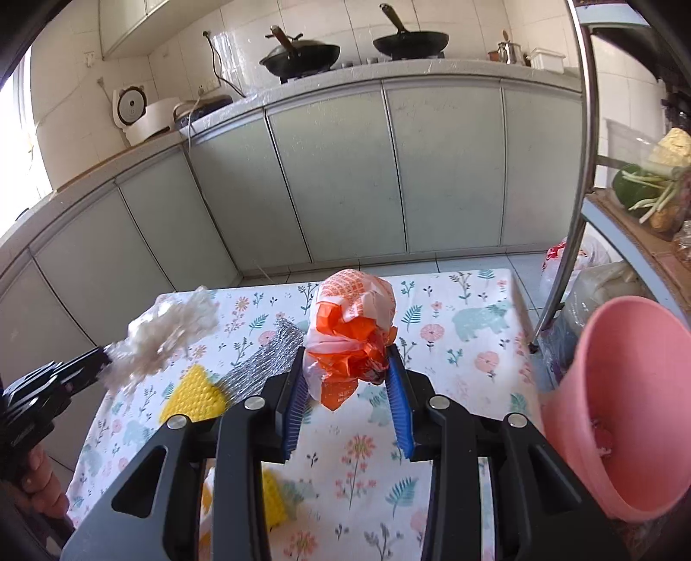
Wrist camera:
To grasp the crumpled orange-and-white plastic bag seen at column 352, row 328, what opening width is needed? -> around 3.4 cm
how big is the crumpled orange-and-white plastic bag seen at column 352, row 328 lengthwise -> around 6.6 cm
What's the camera depth reading for the crumpled orange-and-white plastic bag seen at column 352, row 328? -> around 10.5 cm
How far does the crumpled orange-and-white plastic bag seen at column 352, row 328 sit from the worktop seen at column 454, row 341? -> around 15.8 cm
